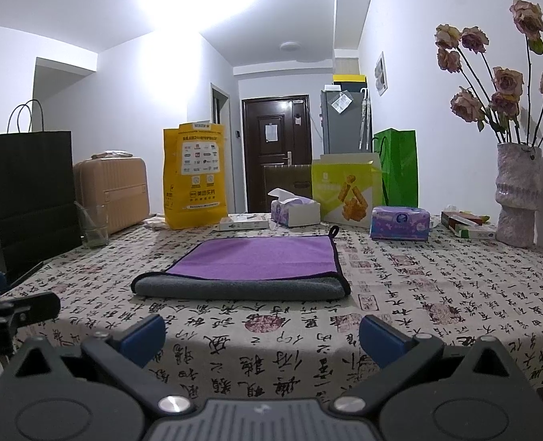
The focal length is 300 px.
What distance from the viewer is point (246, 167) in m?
5.22

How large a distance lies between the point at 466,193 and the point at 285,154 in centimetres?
424.1

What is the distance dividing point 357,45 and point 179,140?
3.62m

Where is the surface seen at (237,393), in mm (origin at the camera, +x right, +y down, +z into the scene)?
(-34, 174, 262)

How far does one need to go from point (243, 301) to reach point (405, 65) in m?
1.92

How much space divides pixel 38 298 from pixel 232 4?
3.42 meters

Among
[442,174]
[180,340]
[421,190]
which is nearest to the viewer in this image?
[180,340]

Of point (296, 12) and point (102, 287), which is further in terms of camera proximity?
point (296, 12)

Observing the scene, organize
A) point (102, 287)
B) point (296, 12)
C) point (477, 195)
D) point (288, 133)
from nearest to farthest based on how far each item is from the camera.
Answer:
point (102, 287) → point (477, 195) → point (296, 12) → point (288, 133)

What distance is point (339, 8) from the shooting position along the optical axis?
244.6cm

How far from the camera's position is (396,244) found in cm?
58.8

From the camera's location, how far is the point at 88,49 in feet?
9.34

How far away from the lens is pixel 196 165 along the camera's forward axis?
2.653 feet

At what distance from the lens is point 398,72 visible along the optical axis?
71.04 inches

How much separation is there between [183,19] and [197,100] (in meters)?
1.05

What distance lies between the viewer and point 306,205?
0.80 meters

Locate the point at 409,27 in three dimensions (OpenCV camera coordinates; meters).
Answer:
(0.821, -1.173, 1.365)

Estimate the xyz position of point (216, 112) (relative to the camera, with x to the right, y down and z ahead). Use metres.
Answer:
(-0.785, -1.570, 4.078)

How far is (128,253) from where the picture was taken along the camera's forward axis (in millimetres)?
606

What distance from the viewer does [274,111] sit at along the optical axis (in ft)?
16.37

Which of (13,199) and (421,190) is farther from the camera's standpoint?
(421,190)

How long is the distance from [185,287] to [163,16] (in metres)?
3.44
